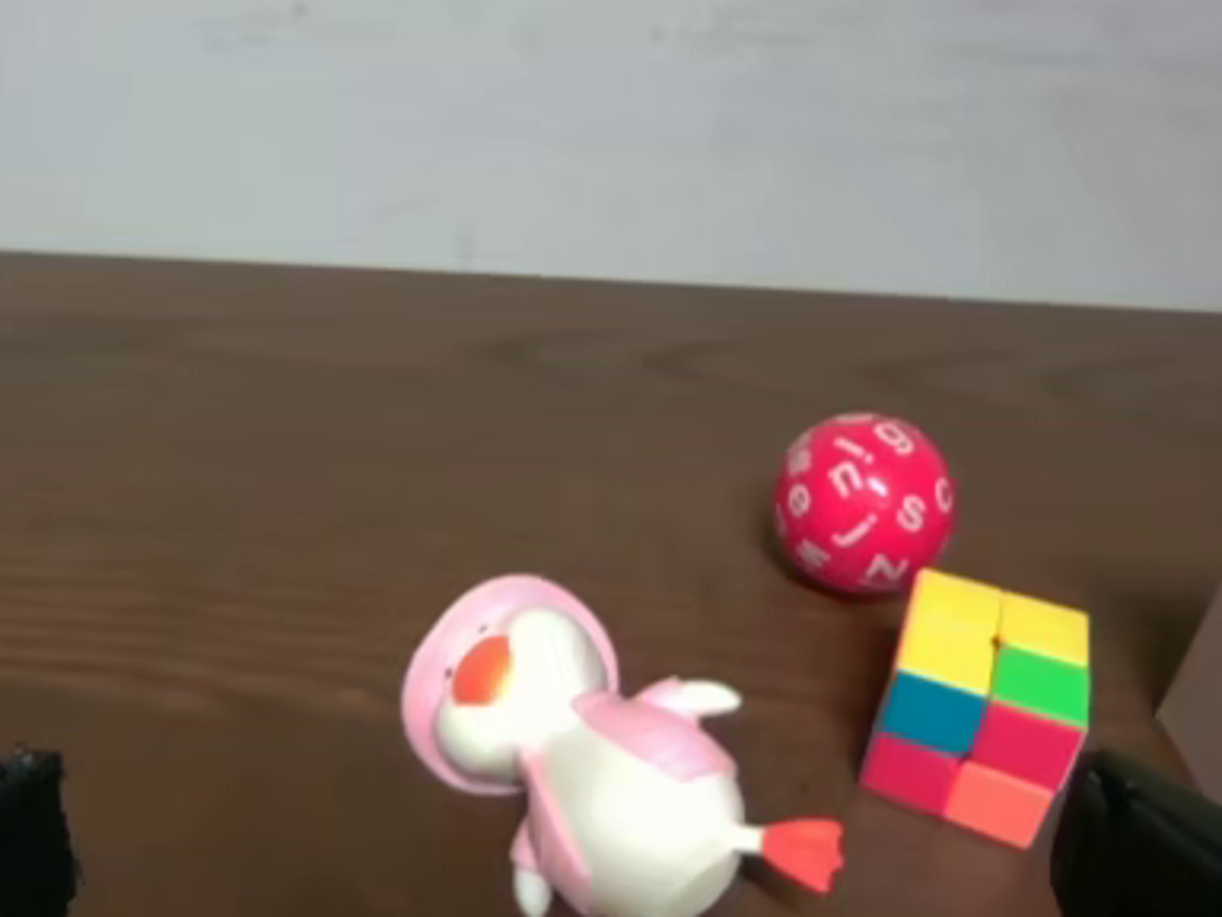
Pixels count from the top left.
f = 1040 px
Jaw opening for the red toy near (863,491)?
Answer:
Somewhere near 5.9 centimetres.
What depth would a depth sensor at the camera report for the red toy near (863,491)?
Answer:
That's 34.5 centimetres.
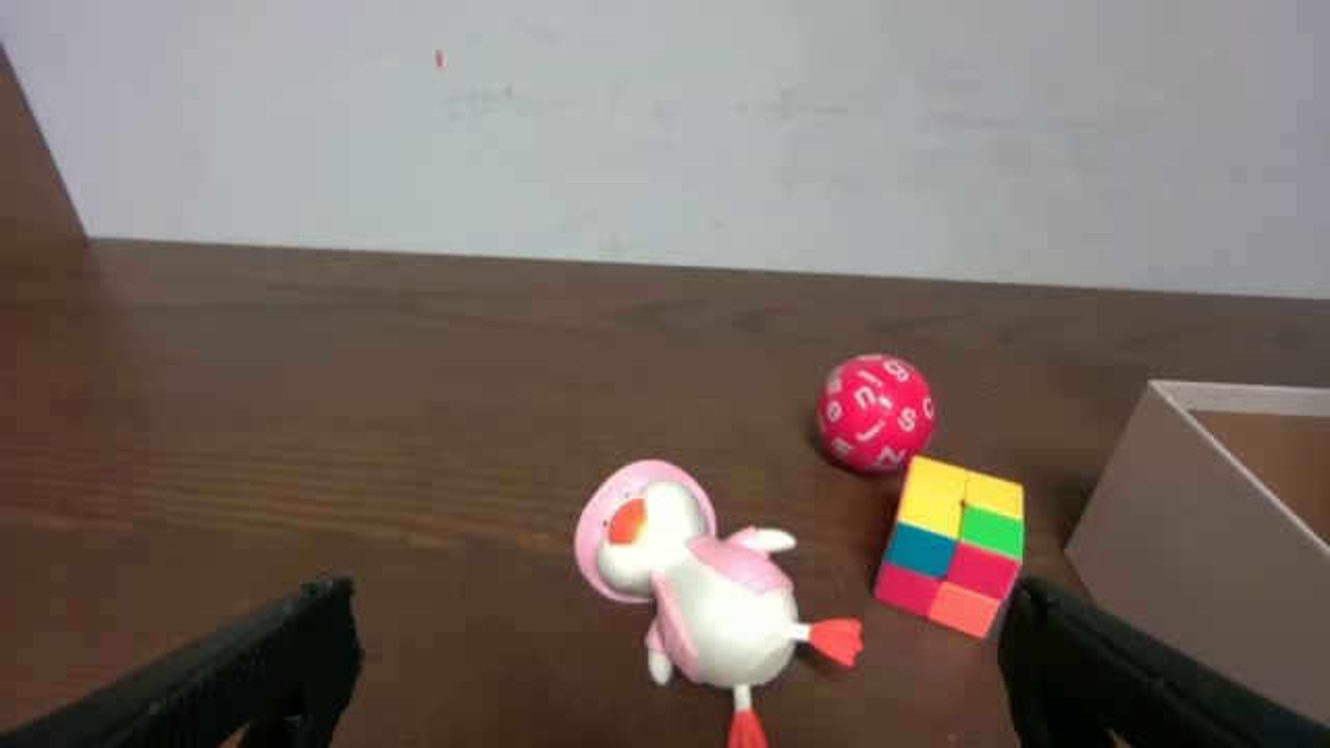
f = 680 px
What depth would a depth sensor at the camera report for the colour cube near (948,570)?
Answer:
That's 27.8 centimetres.
